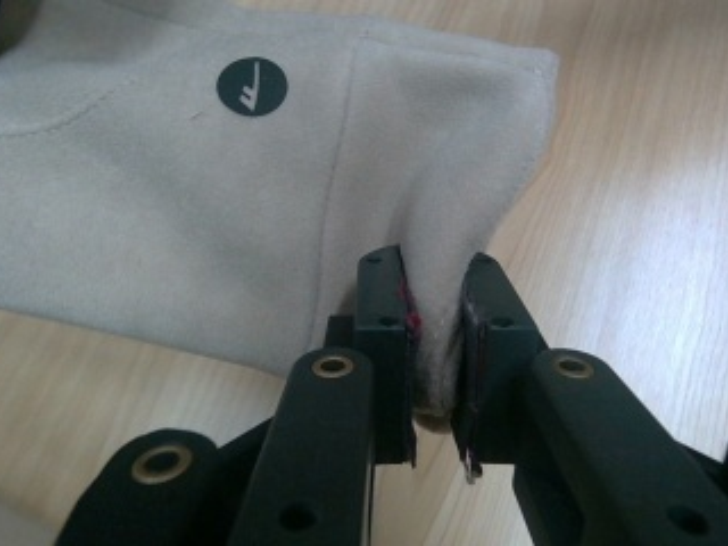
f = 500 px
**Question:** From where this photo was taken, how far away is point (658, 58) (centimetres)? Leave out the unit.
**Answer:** 21.6

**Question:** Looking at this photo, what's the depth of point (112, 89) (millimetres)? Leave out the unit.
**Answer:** 193

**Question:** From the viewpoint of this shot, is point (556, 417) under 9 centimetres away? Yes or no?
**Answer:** Yes

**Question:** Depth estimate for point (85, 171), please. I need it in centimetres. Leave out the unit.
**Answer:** 18.2

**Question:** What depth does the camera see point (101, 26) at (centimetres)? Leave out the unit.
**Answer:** 20.9

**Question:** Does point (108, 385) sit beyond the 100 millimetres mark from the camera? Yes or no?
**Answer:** Yes

